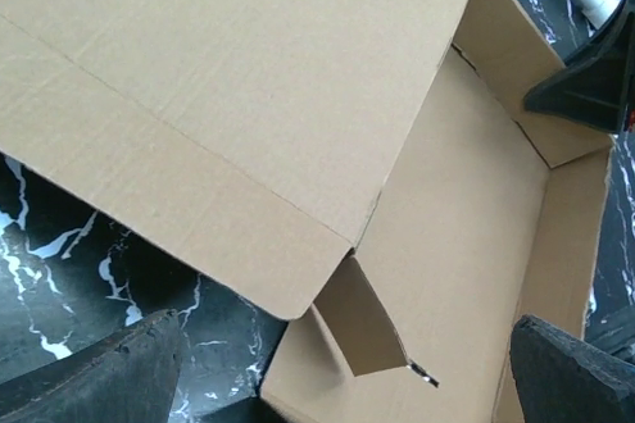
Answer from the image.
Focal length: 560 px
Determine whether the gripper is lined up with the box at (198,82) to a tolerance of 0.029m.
No.

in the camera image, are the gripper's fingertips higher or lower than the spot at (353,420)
Higher.

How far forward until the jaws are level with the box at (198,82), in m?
0.132m.

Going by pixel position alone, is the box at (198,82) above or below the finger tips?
Above.

